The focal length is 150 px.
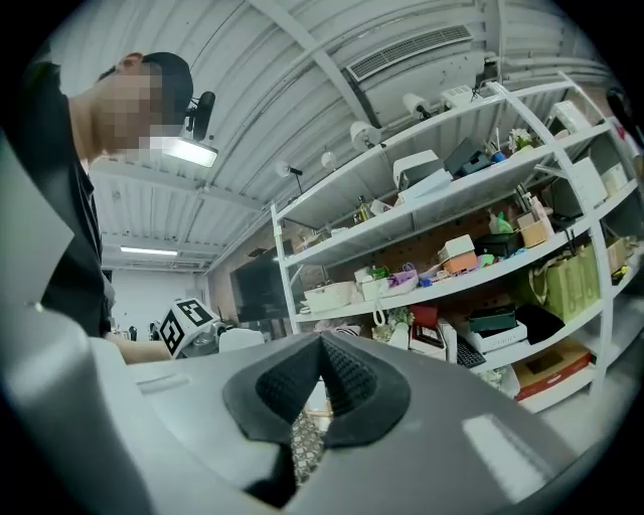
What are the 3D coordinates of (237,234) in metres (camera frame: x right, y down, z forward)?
(-1.866, -0.493, 3.083)

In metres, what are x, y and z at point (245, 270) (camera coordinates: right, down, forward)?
(-0.918, 0.152, 1.681)

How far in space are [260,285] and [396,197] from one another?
156.8 centimetres

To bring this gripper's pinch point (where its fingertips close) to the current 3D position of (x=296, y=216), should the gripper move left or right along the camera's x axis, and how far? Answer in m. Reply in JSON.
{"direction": "left", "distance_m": 0.221}

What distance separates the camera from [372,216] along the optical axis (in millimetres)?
856

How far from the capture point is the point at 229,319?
3.01 meters

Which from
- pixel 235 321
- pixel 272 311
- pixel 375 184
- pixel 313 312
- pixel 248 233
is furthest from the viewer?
pixel 235 321

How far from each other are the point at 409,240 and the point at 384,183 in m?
0.51

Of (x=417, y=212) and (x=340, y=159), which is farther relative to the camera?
(x=340, y=159)

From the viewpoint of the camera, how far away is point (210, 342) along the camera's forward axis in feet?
0.62

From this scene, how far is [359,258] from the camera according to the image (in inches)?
56.08

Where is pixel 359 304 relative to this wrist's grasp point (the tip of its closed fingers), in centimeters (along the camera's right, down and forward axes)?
(20.3, 19.7, 67.1)

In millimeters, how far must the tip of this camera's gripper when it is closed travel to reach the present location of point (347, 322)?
1062

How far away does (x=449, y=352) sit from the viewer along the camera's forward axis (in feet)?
1.61

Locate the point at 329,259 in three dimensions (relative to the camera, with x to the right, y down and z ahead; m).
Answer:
(0.056, 0.015, 1.282)

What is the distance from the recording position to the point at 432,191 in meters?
0.58

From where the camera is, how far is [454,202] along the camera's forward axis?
26.88 inches

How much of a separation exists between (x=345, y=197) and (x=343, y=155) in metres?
0.73

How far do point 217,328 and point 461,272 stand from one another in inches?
36.31

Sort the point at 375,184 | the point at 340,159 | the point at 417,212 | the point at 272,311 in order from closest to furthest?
1. the point at 417,212
2. the point at 375,184
3. the point at 272,311
4. the point at 340,159

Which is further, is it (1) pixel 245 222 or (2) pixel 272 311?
(1) pixel 245 222

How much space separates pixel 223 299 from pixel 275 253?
2908mm

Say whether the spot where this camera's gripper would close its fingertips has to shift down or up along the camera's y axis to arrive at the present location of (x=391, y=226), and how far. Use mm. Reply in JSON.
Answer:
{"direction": "up", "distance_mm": 246}

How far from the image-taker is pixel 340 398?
7.6cm

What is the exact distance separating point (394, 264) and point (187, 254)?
178.35 inches

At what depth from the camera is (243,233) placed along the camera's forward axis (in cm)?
252.7

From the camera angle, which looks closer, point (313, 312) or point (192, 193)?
point (313, 312)
